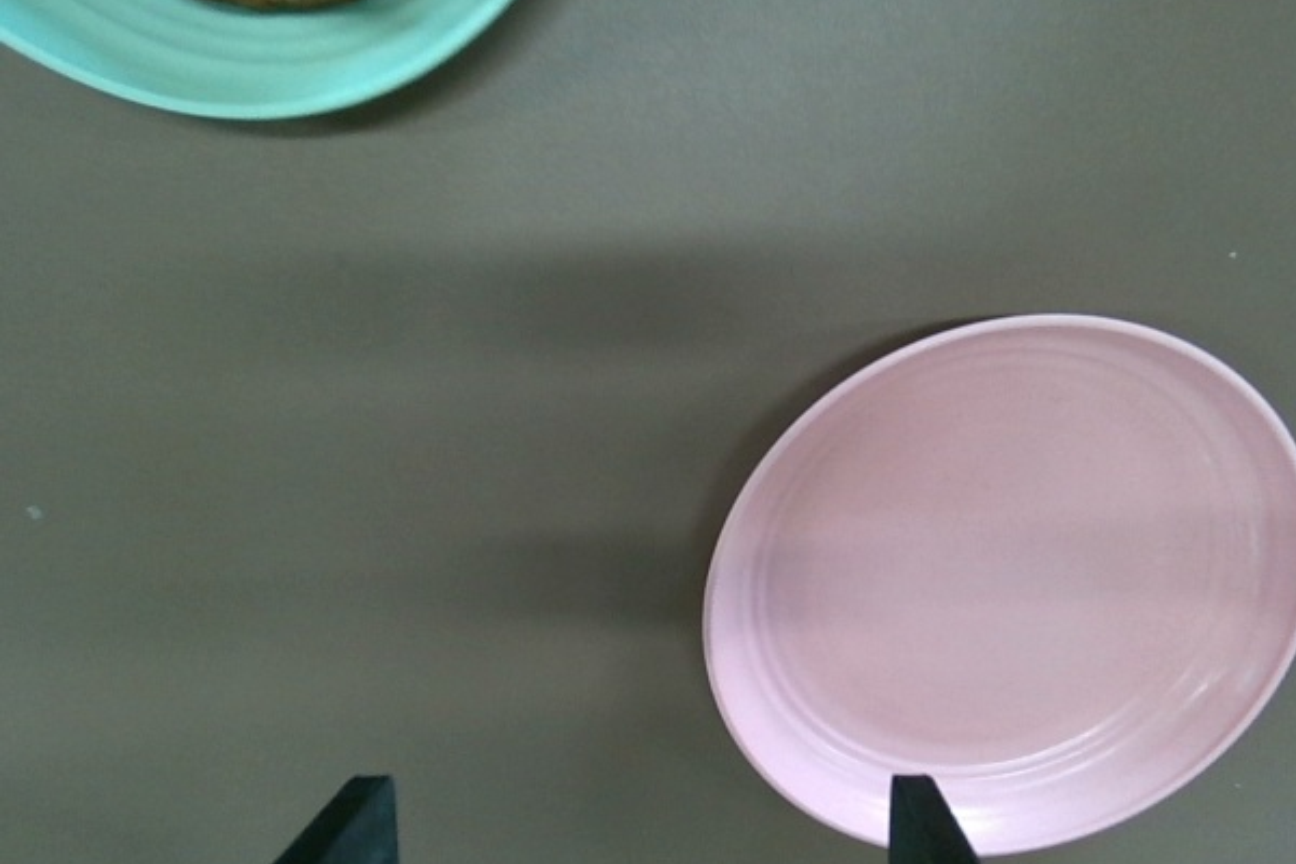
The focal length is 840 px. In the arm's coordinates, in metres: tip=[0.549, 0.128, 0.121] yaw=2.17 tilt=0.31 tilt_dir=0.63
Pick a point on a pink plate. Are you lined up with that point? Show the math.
Pink plate: pixel (1016, 575)
Where the gripper would land: (662, 513)
Gap right in the image ≈ 0.123 m
Gap up in the image ≈ -0.027 m
Image right, in the arm's axes = (cos(yaw), sin(yaw)) = (cos(2.17), sin(2.17)) = (-0.564, 0.826)
Image up, in the arm's axes = (-sin(yaw), cos(yaw)) = (-0.826, -0.564)
Move = gap right × image right + gap up × image up = 0.123 × (-0.564, 0.826) + (-0.027) × (-0.826, -0.564) = (-0.047, 0.117) m
Target = tip + move = (0.549, 0.128) + (-0.047, 0.117) = (0.502, 0.245) m
Distance to move = √((-0.047)² + 0.117²) = 0.126 m
Lined up (within 0.02 m)? 0.126 ≥ 0.02, so no
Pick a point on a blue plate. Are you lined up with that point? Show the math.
Blue plate: pixel (83, 14)
Where the gripper would land: (662, 513)
Gap right in the image ≈ -0.149 m
Gap up in the image ≈ 0.152 m
Image right, in the arm's axes = (cos(yaw), sin(yaw)) = (cos(2.17), sin(2.17)) = (-0.564, 0.826)
Image up, in the arm's axes = (-sin(yaw), cos(yaw)) = (-0.826, -0.564)
Move = gap right × image right + gap up × image up = -0.149 × (-0.564, 0.826) + 0.152 × (-0.826, -0.564) = (-0.042, -0.209) m
Target = tip + move = (0.549, 0.128) + (-0.042, -0.209) = (0.507, -0.081) m
Distance to move = √((-0.042)² + (-0.209)²) = 0.213 m
Lined up (within 0.02 m)? 0.213 ≥ 0.02, so no
